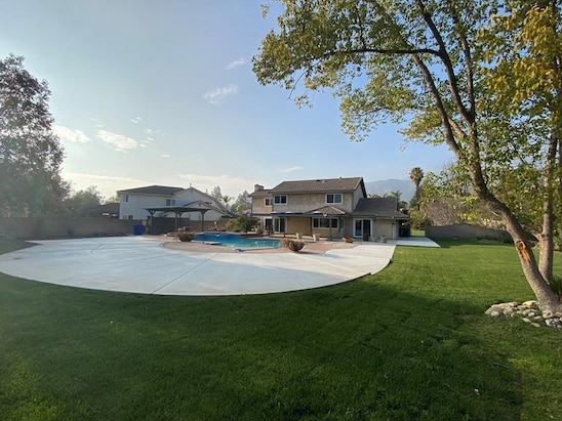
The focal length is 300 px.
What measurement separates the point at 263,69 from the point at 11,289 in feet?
25.8

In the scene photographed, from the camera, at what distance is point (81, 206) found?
45506mm

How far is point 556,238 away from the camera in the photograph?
7756 mm

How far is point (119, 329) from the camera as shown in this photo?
4.91m

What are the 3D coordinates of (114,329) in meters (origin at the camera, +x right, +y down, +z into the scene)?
(-2.74, 1.95, 4.91)

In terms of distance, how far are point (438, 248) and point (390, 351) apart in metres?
18.9

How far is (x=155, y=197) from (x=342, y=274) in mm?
33649

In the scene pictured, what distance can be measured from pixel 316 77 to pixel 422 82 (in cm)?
277

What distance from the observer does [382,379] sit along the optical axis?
12.0 feet

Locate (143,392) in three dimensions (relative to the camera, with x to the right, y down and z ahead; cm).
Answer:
(-145, 191, 314)

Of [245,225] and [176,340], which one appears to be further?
[245,225]

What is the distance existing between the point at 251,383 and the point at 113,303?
14.1ft

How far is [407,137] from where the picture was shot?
988 cm

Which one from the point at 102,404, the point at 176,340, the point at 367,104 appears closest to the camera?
the point at 102,404

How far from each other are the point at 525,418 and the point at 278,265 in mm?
9211

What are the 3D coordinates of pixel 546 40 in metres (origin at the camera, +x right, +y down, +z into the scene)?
(3.30, -2.12, 3.91)

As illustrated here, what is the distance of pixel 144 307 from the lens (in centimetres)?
607

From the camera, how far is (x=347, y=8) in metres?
6.14

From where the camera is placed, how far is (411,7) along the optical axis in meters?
6.59

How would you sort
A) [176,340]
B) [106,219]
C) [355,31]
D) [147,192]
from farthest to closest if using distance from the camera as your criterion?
[147,192]
[106,219]
[355,31]
[176,340]

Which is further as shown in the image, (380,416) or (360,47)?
(360,47)

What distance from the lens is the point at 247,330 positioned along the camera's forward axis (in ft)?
16.6

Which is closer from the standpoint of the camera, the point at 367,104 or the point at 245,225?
the point at 367,104
